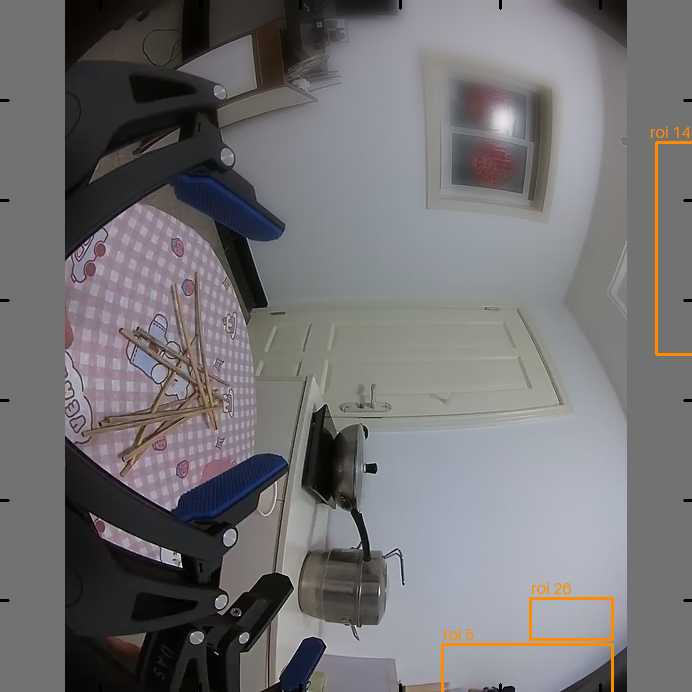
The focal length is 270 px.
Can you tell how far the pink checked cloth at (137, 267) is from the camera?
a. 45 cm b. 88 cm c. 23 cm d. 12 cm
c. 23 cm
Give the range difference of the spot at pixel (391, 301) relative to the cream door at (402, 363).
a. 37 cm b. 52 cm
a. 37 cm
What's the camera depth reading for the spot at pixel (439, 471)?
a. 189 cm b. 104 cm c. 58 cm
b. 104 cm
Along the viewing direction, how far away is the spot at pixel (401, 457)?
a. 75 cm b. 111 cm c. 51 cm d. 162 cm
b. 111 cm
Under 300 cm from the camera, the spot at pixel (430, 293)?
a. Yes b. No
a. Yes
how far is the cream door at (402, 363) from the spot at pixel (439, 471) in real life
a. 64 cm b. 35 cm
a. 64 cm
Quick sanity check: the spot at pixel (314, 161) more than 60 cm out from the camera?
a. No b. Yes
b. Yes
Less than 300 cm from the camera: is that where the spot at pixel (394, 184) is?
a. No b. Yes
b. Yes
